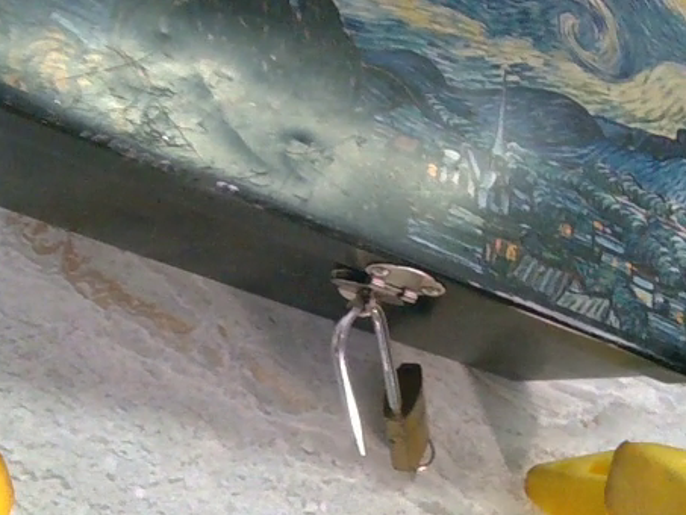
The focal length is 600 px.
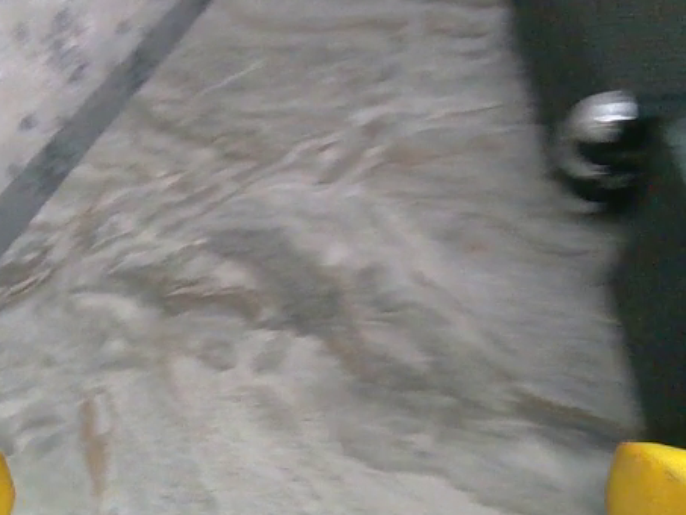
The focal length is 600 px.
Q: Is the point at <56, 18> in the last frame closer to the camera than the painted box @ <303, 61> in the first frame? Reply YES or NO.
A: NO
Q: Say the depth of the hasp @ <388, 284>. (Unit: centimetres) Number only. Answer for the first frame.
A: 16.3
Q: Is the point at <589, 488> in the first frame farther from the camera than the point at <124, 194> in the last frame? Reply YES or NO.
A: NO
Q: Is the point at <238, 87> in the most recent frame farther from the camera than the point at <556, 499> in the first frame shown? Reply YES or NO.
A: YES
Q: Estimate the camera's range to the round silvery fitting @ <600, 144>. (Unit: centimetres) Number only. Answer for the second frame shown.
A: 25.8
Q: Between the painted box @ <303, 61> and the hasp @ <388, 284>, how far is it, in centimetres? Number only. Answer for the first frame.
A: 6.2
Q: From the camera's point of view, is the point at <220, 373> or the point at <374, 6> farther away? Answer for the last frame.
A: point at <374, 6>
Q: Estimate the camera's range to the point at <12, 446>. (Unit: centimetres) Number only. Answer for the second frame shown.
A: 24.5
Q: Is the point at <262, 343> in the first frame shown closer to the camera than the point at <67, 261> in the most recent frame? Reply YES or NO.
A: YES
